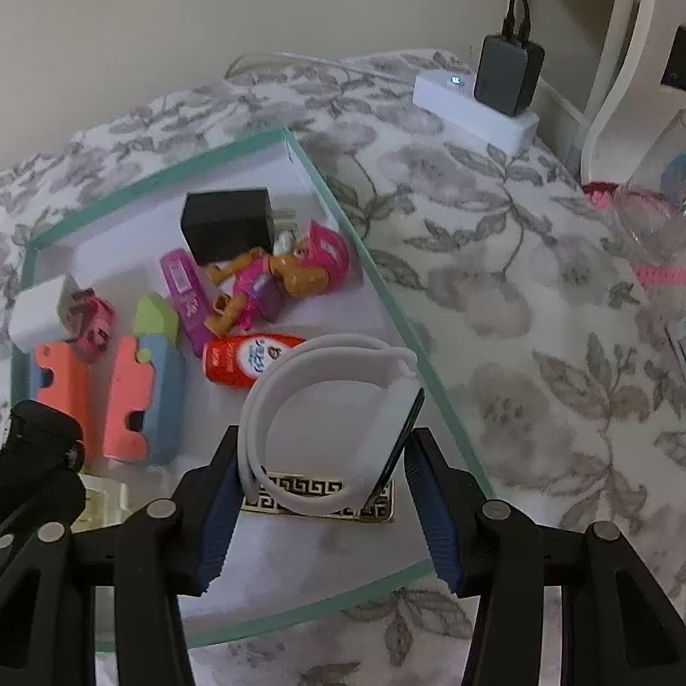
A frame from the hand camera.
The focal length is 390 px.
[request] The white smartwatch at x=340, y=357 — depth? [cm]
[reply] 12.0 cm
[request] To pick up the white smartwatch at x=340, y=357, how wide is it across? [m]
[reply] 0.046 m
